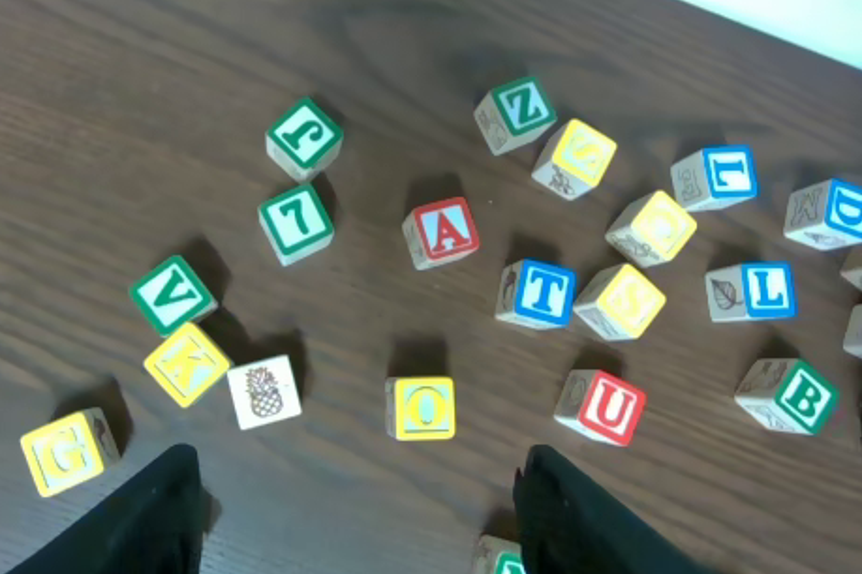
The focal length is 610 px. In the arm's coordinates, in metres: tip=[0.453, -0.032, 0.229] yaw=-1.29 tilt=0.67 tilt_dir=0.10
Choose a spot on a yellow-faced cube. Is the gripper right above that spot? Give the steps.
Yellow-faced cube: at (419, 396)
Going straight down, the gripper lands at: (291, 416)
Gap right in the picture ≈ 0.062 m
Gap up in the picture ≈ 0.010 m
Picture right, in the arm's axes = (cos(yaw), sin(yaw)) = (cos(-1.29), sin(-1.29)) = (0.277, -0.961)
Picture up, in the arm's axes = (-sin(yaw), cos(yaw)) = (0.961, 0.277)
Move = gap right × picture right + gap up × picture up = 0.062 × (0.277, -0.961) + 0.010 × (0.961, 0.277) = (0.027, -0.057) m
Goal = tip + move = (0.453, -0.032) + (0.027, -0.057) = (0.480, -0.089) m
Distance to move = √(0.027² + (-0.057)²) = 0.063 m
Lined up (within 0.02 m)? 0.063 ≥ 0.02, so no
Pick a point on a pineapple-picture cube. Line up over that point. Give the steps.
Pineapple-picture cube: at (265, 396)
Going straight down, the gripper lands at: (291, 416)
Gap right in the picture ≈ -0.013 m
Gap up in the picture ≈ 0.009 m
Picture right, in the arm's axes = (cos(yaw), sin(yaw)) = (cos(-1.29), sin(-1.29)) = (0.277, -0.961)
Picture up, in the arm's axes = (-sin(yaw), cos(yaw)) = (0.961, 0.277)
Move = gap right × picture right + gap up × picture up = -0.013 × (0.277, -0.961) + 0.009 × (0.961, 0.277) = (0.005, 0.015) m
Goal = tip + move = (0.453, -0.032) + (0.005, 0.015) = (0.458, -0.017) m
Distance to move = √(0.005² + 0.015²) = 0.016 m
Lined up before the move (within 0.02 m)? 0.016 < 0.02, so yes
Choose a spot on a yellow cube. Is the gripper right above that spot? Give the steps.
Yellow cube: at (186, 364)
Going straight down, the gripper lands at: (291, 416)
Gap right in the picture ≈ -0.051 m
Gap up in the picture ≈ 0.023 m
Picture right, in the arm's axes = (cos(yaw), sin(yaw)) = (cos(-1.29), sin(-1.29)) = (0.277, -0.961)
Picture up, in the arm's axes = (-sin(yaw), cos(yaw)) = (0.961, 0.277)
Move = gap right × picture right + gap up × picture up = -0.051 × (0.277, -0.961) + 0.023 × (0.961, 0.277) = (0.008, 0.055) m
Goal = tip + move = (0.453, -0.032) + (0.008, 0.055) = (0.461, 0.023) m
Distance to move = √(0.008² + 0.055²) = 0.056 m
Lined up (within 0.02 m)? 0.056 ≥ 0.02, so no
